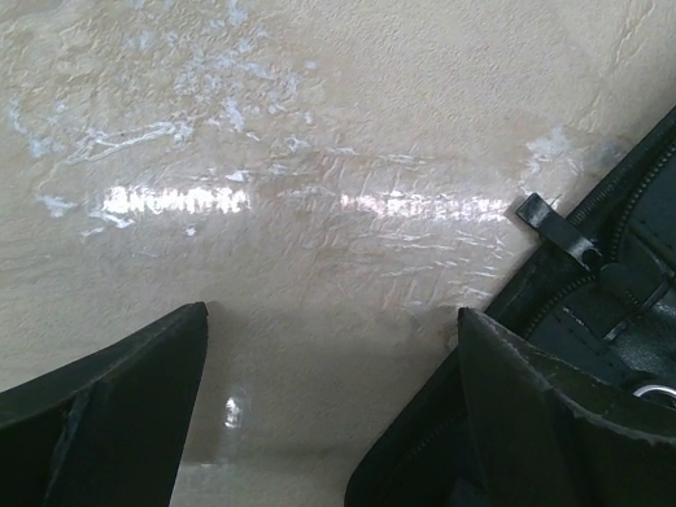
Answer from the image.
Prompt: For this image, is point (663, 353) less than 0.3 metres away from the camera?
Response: Yes

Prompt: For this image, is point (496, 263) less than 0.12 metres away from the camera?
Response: No

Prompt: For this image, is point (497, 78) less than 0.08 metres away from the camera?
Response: No

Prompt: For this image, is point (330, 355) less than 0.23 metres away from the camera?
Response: Yes

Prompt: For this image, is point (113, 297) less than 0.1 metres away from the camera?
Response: No

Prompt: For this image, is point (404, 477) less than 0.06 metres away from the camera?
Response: No

